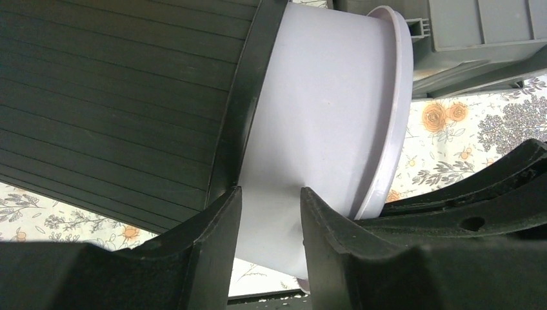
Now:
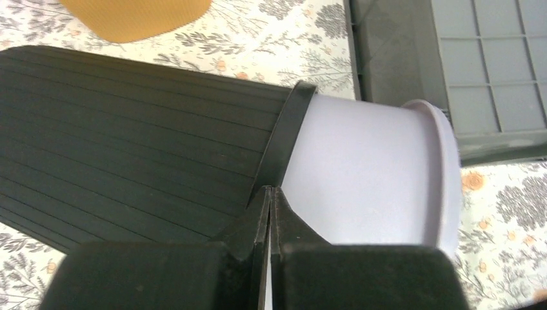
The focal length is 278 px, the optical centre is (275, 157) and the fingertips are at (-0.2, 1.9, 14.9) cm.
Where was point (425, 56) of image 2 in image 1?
out of view
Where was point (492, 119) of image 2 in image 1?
[476, 30]
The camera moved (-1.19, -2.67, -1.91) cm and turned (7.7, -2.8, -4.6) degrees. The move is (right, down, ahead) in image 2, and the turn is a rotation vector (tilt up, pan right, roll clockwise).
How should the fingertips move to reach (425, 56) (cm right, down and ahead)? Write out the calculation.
Match in image 1: out of view, so can't triangulate
Estimated depth ≈ 28.1 cm
Right of the camera ≈ 15.4 cm
Down from the camera ≈ -10.4 cm
From the fingertips = (right, down, depth) − fingertips = (15.4, -10.4, 28.1) − (-0.2, 1.9, 14.9) = (15.6, -12.3, 13.2) cm
If I closed now, would that point be between the fingertips? no
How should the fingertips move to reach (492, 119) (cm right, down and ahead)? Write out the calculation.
Match in image 1: (476, 30)
Lens distortion: small
Corrected for the turn = (476, 30) rotated by (-7.7, 2.8, 4.6) degrees = (495, 85)
Parallax in y = 85 − 119 = -34 px
Pixels from centre = 85 − 157 = -72 px
Depth = (focal length × move down − pixels from centre × move ahead) ÷ parallax = (278 × (-2.67) − (-72) × (-1.91)) ÷ (-34) = (-742.26 − 137.52) ÷ (-34) = -879.78 ÷ (-34) = 25.9 cm
Right of the camera ≈ 20.6 cm
Down from the camera ≈ -3.6 cm
From the fingertips = (right, down, depth) − fingertips = (20.6, -3.6, 25.9) − (-0.2, 1.9, 14.9) = (20.8, -5.5, 11.0) cm
If I closed now, would that point be between the fingertips? no
